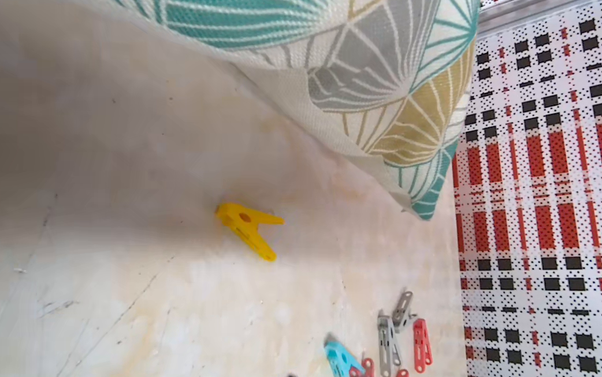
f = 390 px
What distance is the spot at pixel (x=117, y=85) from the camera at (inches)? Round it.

Somewhere near 8 inches.

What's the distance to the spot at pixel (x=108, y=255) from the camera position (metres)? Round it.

0.20 metres.

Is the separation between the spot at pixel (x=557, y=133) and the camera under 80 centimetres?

yep

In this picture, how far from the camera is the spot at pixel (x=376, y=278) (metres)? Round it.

It's about 0.42 metres away.

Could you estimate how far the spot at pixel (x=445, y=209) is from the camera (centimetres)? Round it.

It's 62 centimetres away.

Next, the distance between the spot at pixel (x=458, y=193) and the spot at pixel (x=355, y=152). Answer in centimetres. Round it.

53 centimetres

